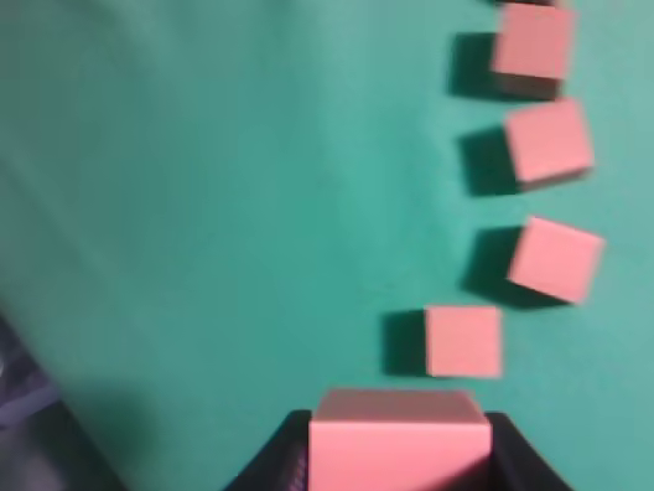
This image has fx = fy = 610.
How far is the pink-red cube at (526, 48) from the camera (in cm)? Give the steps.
Real size ≈ 3.1 cm
Edges: (496, 44), (569, 55)
Apparent size = √((569 - 496)² + (55 - 44)²) = 74 px
Distance = focal length · real size / apparent size = 610 · 3.1 / 74 = 25.6 cm
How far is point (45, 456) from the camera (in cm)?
33.3
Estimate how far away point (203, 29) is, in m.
0.318
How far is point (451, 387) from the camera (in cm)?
28.9
